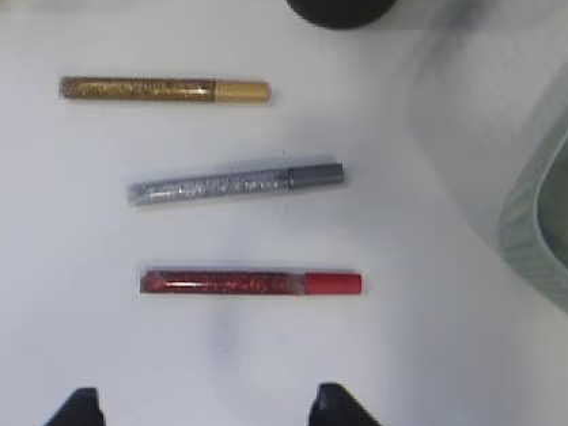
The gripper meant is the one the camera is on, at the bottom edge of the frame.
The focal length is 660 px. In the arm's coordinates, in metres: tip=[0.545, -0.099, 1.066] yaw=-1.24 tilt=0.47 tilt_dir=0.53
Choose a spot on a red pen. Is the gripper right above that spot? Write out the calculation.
Red pen: pixel (250, 284)
Spot straight below the gripper: (239, 322)
Offset right in the image ~ 0.007 m
Offset up in the image ~ 0.023 m
Image right, in the arm's axes = (cos(yaw), sin(yaw)) = (cos(-1.24), sin(-1.24)) = (0.325, -0.946)
Image up, in the arm's axes = (-sin(yaw), cos(yaw)) = (0.946, 0.325)
Move = offset right * image right + offset up * image up = 0.007 * (0.325, -0.946) + 0.023 * (0.946, 0.325) = (0.024, 0.001) m
New position = tip + move = (0.545, -0.099) + (0.024, 0.001) = (0.569, -0.098) m
Length of the move = sqrt(0.024**2 + 0.001**2) = 0.024 m
Lined up (within 0.02 m)? 0.024 >= 0.02, so no
